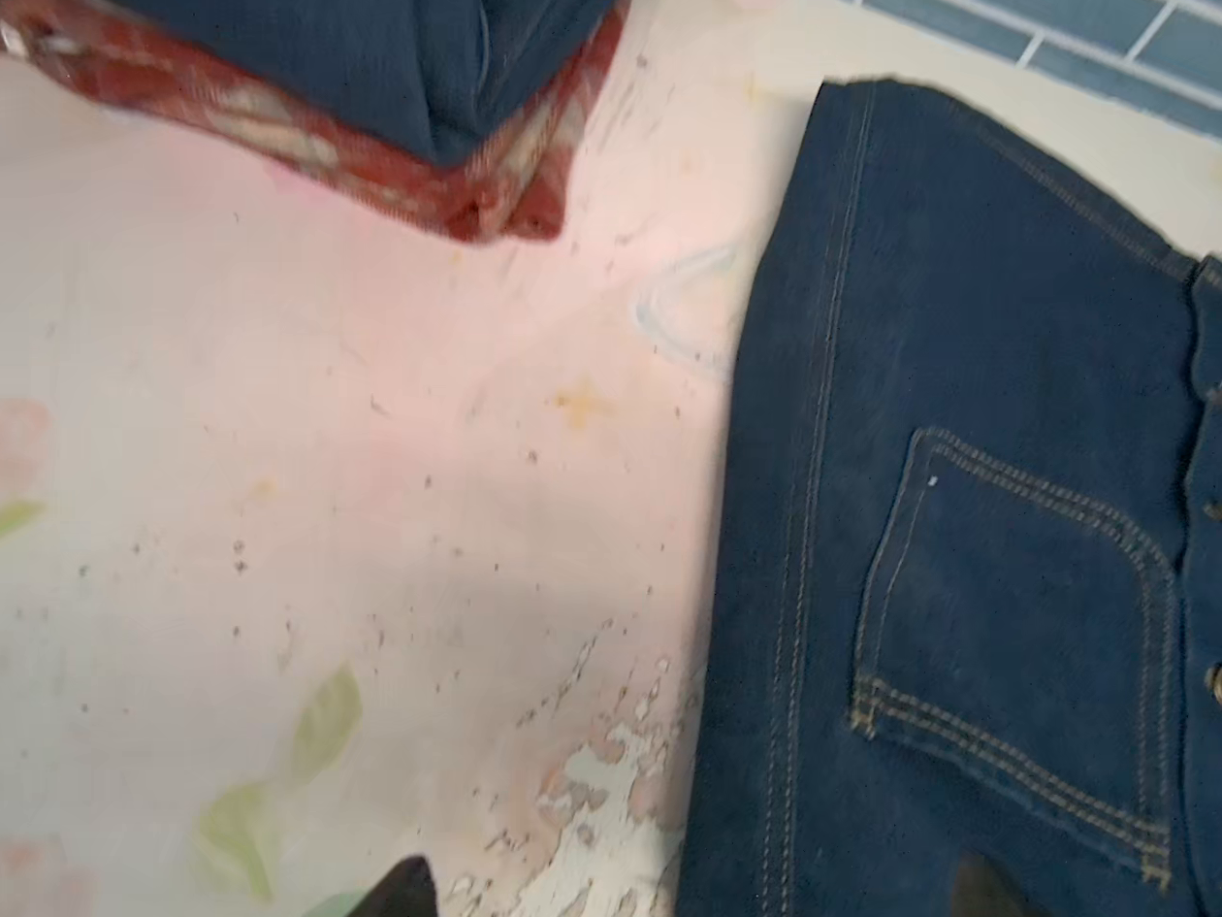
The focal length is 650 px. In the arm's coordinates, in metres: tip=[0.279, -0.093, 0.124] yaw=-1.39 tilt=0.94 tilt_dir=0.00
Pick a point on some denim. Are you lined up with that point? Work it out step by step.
Denim: pixel (1018, 392)
Spot straight below the gripper: (586, 859)
Offset right in the image: about 0.185 m
Offset up in the image: about 0.177 m
Image right, in the arm's axes = (cos(yaw), sin(yaw)) = (cos(-1.39), sin(-1.39)) = (0.180, -0.984)
Image up, in the arm's axes = (-sin(yaw), cos(yaw)) = (0.984, 0.180)
Move = offset right * image right + offset up * image up = 0.185 * (0.180, -0.984) + 0.177 * (0.984, 0.180) = (0.207, -0.150) m
Target = tip + move = (0.279, -0.093) + (0.207, -0.150) = (0.486, -0.243) m
Length of the move = sqrt(0.207^2 + (-0.150)^2) = 0.256 m
Lined up (within 0.02 m)? 0.256 >= 0.02, so no
